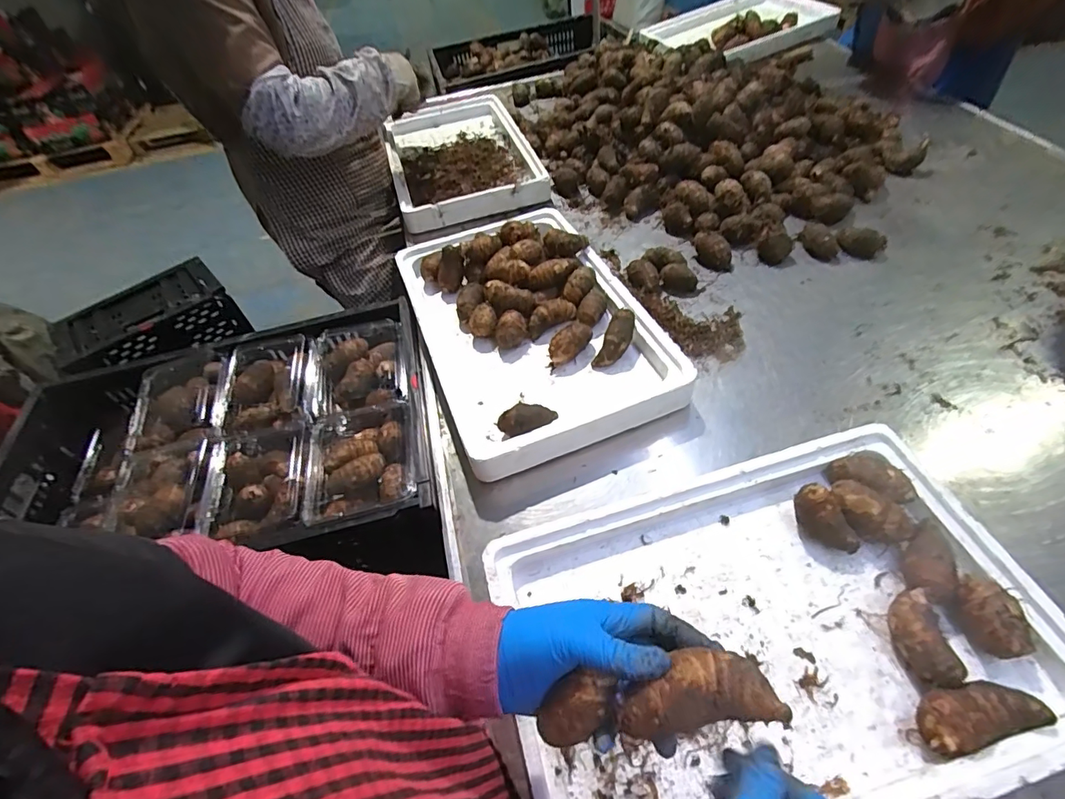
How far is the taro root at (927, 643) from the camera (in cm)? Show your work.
Endpoints: (900, 592), (951, 688)
Actual span ~ 9.3 cm
Span in pixels = sqrt((951 - 900)**2 + (688 - 592)**2) = 109 px
Focal length ~ 490 px
Depth = focal length * actual span / span in pixels = 490 * 9.3 / 109 = 41.8 cm
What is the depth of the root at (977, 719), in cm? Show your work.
Endpoints: (924, 743), (1041, 700)
Actual span ~ 9.8 cm
Span in pixels = sqrt((1041 - 924)**2 + (743 - 700)**2) = 125 px
Depth = focal length * actual span / span in pixels = 490 * 9.8 / 125 = 38.4 cm
